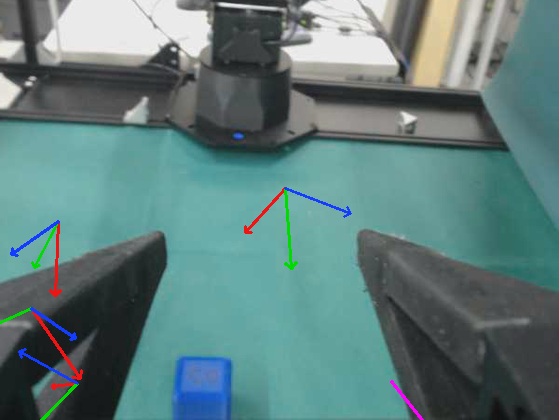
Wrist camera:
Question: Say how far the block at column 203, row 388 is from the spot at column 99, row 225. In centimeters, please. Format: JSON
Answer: {"result_cm": 26.2}

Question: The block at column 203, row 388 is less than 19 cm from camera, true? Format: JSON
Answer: {"result": false}

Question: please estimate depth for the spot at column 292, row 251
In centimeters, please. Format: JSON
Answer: {"result_cm": 60.2}

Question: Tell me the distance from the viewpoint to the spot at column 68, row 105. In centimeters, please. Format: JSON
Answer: {"result_cm": 78.1}

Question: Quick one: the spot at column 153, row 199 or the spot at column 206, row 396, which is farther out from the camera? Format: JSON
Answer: {"result": "spot at column 153, row 199"}

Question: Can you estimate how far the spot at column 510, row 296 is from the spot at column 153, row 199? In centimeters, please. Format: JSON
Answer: {"result_cm": 56.4}

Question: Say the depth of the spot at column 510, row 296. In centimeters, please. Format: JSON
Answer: {"result_cm": 10.4}

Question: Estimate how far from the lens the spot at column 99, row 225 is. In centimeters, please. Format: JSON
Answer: {"result_cm": 59.1}

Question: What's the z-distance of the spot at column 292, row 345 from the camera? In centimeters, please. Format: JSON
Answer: {"result_cm": 50.3}

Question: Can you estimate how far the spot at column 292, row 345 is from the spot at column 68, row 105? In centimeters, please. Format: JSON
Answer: {"result_cm": 46.7}

